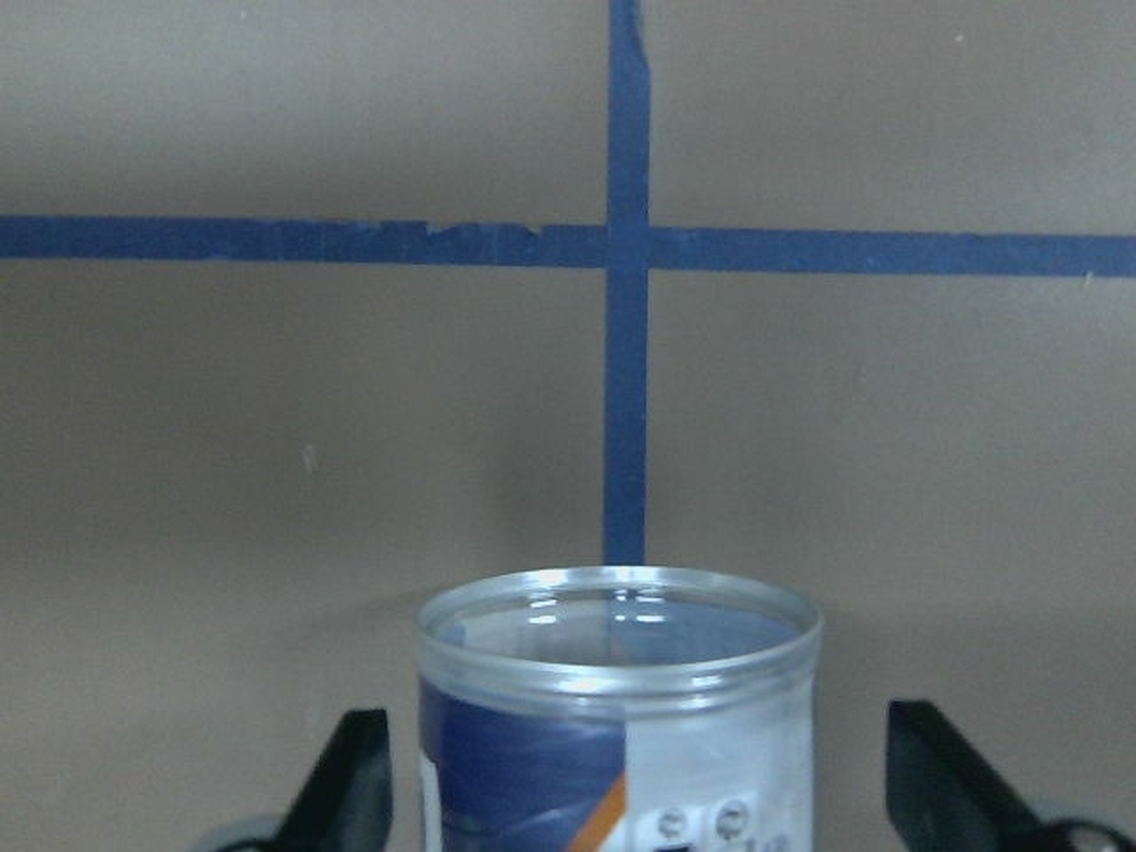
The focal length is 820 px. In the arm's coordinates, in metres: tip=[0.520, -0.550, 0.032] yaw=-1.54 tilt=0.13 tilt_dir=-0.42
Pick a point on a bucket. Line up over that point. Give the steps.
Bucket: at (622, 712)
Going straight down, the gripper lands at: (633, 725)
Offset right in the image ~ -0.006 m
Offset up in the image ~ 0.015 m
Image right, in the arm's axes = (cos(yaw), sin(yaw)) = (cos(-1.54), sin(-1.54)) = (0.031, -1.000)
Image up, in the arm's axes = (-sin(yaw), cos(yaw)) = (1.000, 0.031)
Move = offset right * image right + offset up * image up = -0.006 * (0.031, -1.000) + 0.015 * (1.000, 0.031) = (0.015, 0.006) m
Goal = tip + move = (0.520, -0.550) + (0.015, 0.006) = (0.535, -0.544) m
Distance to move = sqrt(0.015**2 + 0.006**2) = 0.016 m
Lined up before moving (within 0.02 m)? 0.016 < 0.02, so yes
